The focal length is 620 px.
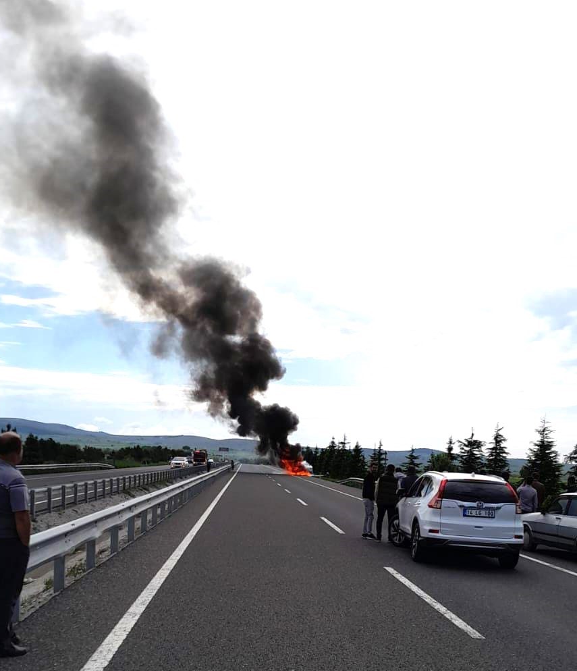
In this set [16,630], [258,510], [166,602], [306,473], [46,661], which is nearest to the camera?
[46,661]

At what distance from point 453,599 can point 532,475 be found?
796 cm

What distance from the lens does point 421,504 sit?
34.7ft

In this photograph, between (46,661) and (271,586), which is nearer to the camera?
(46,661)

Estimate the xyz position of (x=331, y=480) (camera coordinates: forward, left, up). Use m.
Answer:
(51.37, -3.54, -12.15)

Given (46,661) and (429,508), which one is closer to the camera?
(46,661)

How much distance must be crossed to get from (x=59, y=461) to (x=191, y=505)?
5197cm

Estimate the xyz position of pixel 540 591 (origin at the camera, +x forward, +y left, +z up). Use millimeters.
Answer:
(8511, -3472, -3540)

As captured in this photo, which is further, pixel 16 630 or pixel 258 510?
pixel 258 510

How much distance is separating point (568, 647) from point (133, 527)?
27.7ft

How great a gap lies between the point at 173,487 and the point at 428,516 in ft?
29.9

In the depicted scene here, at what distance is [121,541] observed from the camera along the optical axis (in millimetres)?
11924

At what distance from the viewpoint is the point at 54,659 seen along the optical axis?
489cm

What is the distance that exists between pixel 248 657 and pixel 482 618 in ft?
9.58

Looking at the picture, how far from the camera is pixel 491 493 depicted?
399 inches

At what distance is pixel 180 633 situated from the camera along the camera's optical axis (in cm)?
566

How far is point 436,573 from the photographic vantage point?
30.8 ft

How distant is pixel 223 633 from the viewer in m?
5.71

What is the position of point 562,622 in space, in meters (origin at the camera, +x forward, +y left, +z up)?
(6.75, -3.00, -3.14)

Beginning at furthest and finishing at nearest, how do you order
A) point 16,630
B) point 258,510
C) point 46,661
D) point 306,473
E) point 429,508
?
point 306,473
point 258,510
point 429,508
point 16,630
point 46,661

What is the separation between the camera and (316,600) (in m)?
7.18

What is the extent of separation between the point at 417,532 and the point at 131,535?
540cm

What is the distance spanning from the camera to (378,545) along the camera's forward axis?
12.2 meters
